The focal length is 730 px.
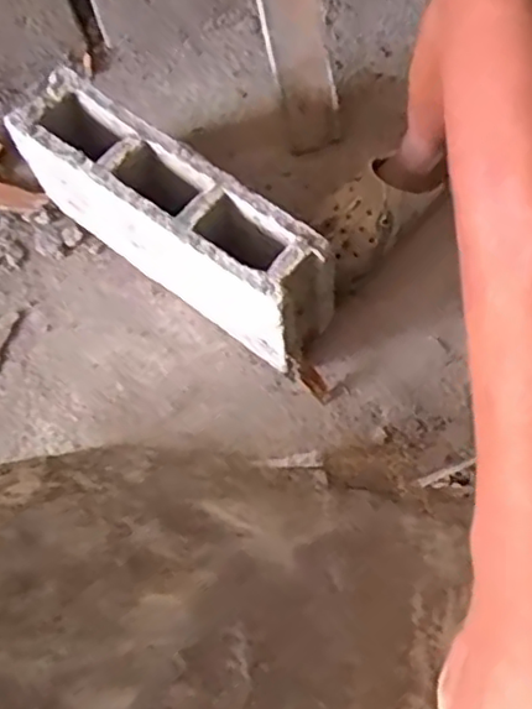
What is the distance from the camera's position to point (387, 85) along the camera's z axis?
3.703 ft

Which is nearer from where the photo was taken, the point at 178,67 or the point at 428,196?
the point at 428,196

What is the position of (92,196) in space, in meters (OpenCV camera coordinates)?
(-0.205, -0.189, 0.878)

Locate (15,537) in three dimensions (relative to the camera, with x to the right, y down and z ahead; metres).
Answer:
(-0.242, 0.177, 0.743)

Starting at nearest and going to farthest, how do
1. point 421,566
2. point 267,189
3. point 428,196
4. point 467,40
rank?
point 467,40 < point 421,566 < point 428,196 < point 267,189

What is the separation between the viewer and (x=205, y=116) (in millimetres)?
1116

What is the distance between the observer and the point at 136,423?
3.077 feet

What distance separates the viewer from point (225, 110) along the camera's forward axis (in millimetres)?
1122

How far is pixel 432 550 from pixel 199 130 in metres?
0.69

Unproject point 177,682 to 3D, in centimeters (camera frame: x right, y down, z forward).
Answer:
(-6.3, 23.7, 54.9)

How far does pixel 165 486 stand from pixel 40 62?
693 millimetres

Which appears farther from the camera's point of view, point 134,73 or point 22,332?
point 134,73

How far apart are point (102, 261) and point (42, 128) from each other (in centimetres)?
21.7

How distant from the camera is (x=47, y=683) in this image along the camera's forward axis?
563 millimetres

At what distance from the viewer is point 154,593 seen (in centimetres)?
65.3

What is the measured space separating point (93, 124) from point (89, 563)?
50.4 cm

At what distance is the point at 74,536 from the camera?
2.437 feet

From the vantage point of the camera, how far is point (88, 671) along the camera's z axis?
1.881 ft

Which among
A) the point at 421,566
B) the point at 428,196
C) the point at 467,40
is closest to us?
the point at 467,40

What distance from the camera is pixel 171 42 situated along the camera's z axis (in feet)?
3.74

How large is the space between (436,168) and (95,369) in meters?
0.52

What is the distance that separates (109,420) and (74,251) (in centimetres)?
25.4
